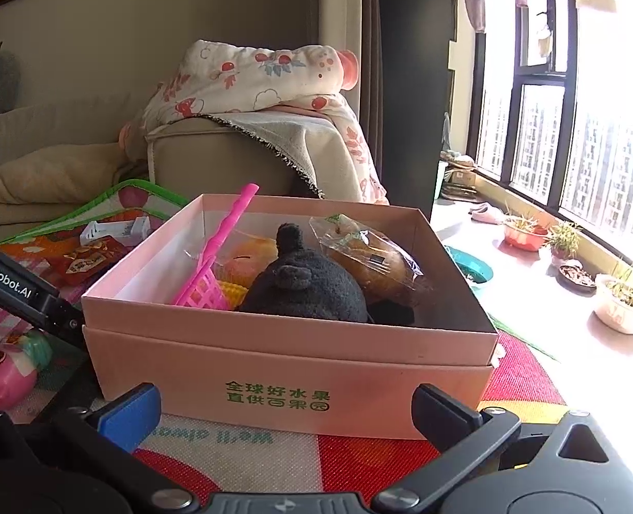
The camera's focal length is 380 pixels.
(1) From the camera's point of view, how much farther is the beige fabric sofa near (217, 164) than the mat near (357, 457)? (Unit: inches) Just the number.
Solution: 11.4
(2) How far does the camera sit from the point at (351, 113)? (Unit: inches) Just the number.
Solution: 21.9
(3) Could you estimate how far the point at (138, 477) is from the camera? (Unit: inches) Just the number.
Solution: 2.2
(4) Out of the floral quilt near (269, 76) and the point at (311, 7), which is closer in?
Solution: floral quilt near (269, 76)
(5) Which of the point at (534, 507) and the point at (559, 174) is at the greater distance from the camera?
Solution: point at (559, 174)
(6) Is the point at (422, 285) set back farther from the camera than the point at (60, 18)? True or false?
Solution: False.
